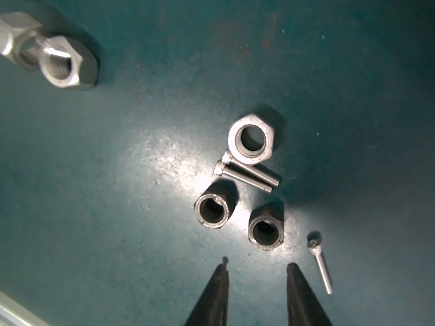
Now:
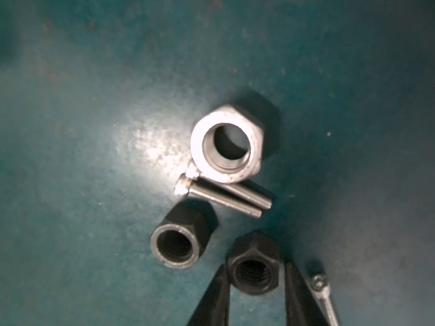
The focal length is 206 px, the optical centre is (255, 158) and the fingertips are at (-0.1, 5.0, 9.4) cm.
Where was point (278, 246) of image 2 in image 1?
[283, 215]
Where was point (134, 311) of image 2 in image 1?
[173, 271]
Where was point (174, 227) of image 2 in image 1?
[213, 196]
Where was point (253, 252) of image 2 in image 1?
[266, 215]
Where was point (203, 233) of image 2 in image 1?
[231, 203]
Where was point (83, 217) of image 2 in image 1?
[145, 194]
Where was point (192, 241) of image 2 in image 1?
[224, 206]
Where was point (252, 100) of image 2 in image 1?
[266, 111]
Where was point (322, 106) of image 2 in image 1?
[312, 115]
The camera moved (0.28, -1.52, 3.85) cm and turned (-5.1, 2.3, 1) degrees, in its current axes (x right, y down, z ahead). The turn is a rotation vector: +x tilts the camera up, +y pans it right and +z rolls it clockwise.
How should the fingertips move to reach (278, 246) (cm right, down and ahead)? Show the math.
Same point in image 1: (283, 215)
Lens distortion: small
With the camera's turn undone = (283, 215) rotated by (5.1, -2.3, -1) degrees = (275, 195)
Shift in y = 195 - 246 = -51 px
Pixels from centre = 195 - 158 = 37 px
Depth = (focal length * move down - pixels from centre * move ahead) / shift = (206 * (-1.52) - 37 * 3.85) / (-51) = (-313.12 - 142.45) / (-51) = -455.57 / (-51) = 8.9 cm
Right of the camera ~ 1.0 cm
Down from the camera ~ 3.6 cm
From the fingertips = (right, down, depth) - fingertips = (1.0, 3.6, 8.9) - (-0.1, 5.0, 9.4) = (1.1, -1.4, -0.5) cm
Between the fingers? maybe
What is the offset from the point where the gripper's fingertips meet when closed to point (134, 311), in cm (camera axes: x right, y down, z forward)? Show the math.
Same point in image 1: (173, 271)
Lens distortion: small
With the camera's turn undone = (173, 271) rotated by (5.1, -2.3, -1) degrees = (169, 251)
Shift in y = 251 - 311 = -60 px
Pixels from centre = 251 - 158 = 93 px
Depth = (focal length * move down - pixels from centre * move ahead) / shift = (206 * (-1.52) - 93 * 3.85) / (-60) = (-313.12 - 358.05) / (-60) = -671.17 / (-60) = 11.2 cm
Right of the camera ~ -6.6 cm
Down from the camera ~ 7.8 cm
From the fingertips = (right, down, depth) - fingertips = (-6.6, 7.8, 11.2) - (-0.1, 5.0, 9.4) = (-6.5, 2.8, 1.8) cm
Between the fingers? no
